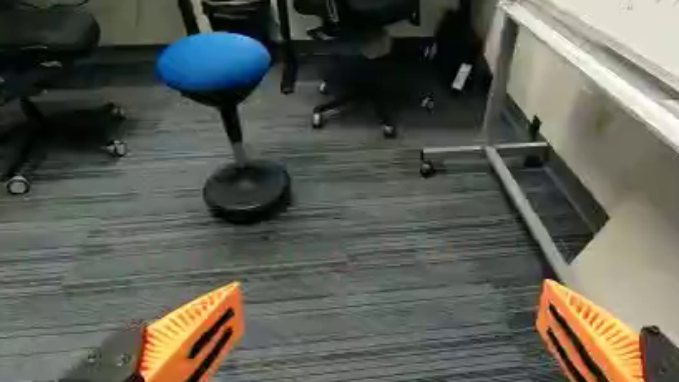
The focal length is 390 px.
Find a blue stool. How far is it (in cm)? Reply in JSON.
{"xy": [218, 68], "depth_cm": 109.6}
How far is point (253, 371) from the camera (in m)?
1.036
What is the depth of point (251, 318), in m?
1.162
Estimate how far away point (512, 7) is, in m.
1.241
